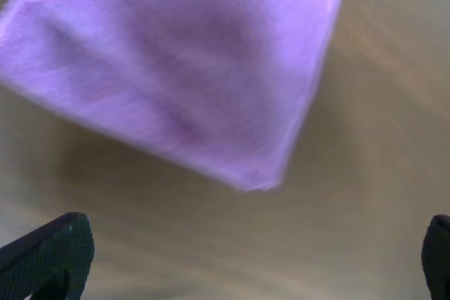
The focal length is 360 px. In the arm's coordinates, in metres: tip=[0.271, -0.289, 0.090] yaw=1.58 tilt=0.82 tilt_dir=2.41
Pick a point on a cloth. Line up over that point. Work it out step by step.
Cloth: pixel (160, 41)
Spot straight below the gripper: (132, 192)
Error right in the image ≈ 0.006 m
Error up in the image ≈ 0.072 m
Image right, in the arm's axes = (cos(yaw), sin(yaw)) = (cos(1.58), sin(1.58)) = (-0.009, 1.000)
Image up, in the arm's axes = (-sin(yaw), cos(yaw)) = (-1.000, -0.009)
Move = error right · image right + error up · image up = 0.006 · (-0.009, 1.000) + 0.072 · (-1.000, -0.009) = (-0.072, 0.005) m
Goal = tip + move = (0.271, -0.289) + (-0.072, 0.005) = (0.199, -0.284) m
Distance to move = √((-0.072)² + 0.005²) = 0.072 m
Lined up already (within 0.02 m)? 0.072 ≥ 0.02, so no
